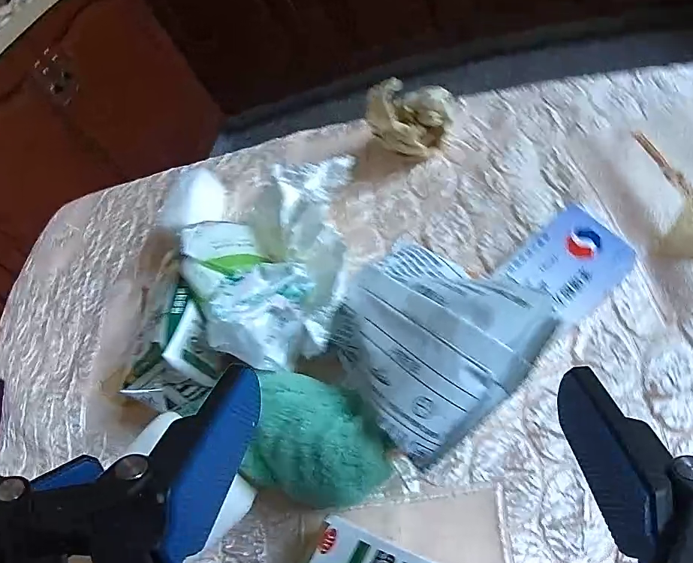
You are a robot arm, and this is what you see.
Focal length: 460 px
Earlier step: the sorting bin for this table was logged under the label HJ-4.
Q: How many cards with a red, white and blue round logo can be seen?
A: There is one.
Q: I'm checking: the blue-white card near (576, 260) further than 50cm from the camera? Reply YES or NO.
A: NO
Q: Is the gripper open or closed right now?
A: The gripper is open.
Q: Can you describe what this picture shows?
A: A gripper with blue-padded jaws is held over a table with a pale embossed cover, on which lie crumpled wrappers, a grey printed packet, a fuzzy green item, a card and a crumpled tan ball.
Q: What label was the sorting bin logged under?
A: HJ-4
